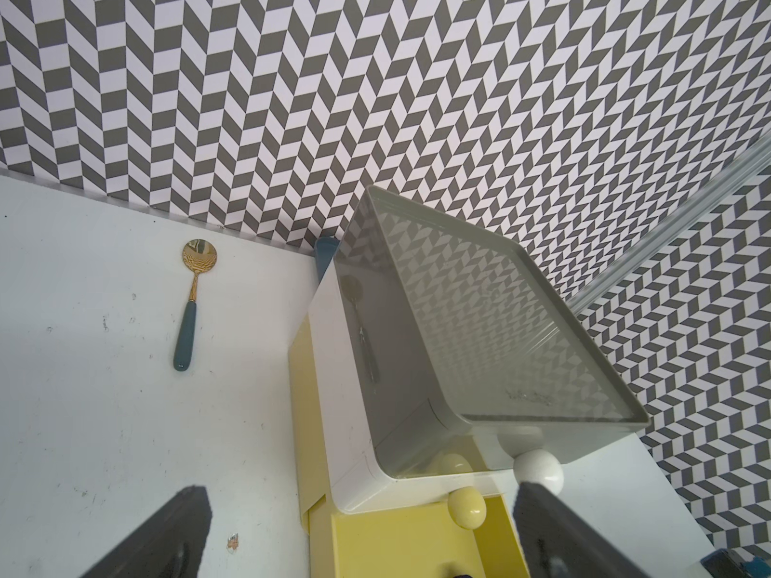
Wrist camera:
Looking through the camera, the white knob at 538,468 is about 21 centimeters away.
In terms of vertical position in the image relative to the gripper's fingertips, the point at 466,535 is further down.
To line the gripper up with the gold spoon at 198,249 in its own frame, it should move 19 centimeters left and 4 centimeters down.
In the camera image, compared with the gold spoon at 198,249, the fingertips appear lower.
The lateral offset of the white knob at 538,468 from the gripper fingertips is 12 centimeters right.
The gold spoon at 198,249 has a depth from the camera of 42 centimeters.
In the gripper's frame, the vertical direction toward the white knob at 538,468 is down.
